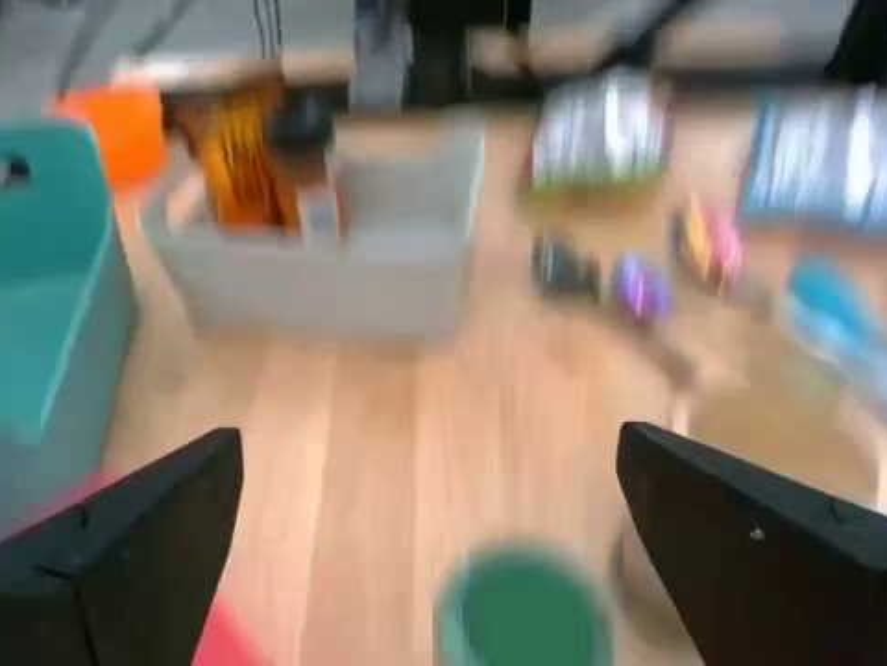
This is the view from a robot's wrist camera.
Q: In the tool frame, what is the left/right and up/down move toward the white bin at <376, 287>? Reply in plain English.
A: You'd move 0.8 centimeters to the left and 3.1 centimeters down.
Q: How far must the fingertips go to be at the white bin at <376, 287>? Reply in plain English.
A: roughly 22.7 centimeters
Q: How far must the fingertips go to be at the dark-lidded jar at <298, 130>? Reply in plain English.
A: roughly 28.6 centimeters
